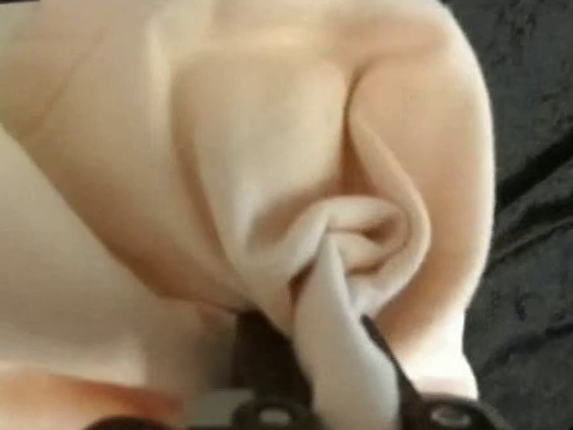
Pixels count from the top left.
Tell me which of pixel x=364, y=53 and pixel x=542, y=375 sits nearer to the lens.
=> Pixel x=364, y=53
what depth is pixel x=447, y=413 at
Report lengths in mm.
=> 132 mm
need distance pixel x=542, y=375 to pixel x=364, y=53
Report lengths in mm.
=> 491 mm
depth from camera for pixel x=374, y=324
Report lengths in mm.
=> 157 mm
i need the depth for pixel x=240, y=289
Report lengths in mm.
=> 155 mm
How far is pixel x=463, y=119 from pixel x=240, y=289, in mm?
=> 45 mm
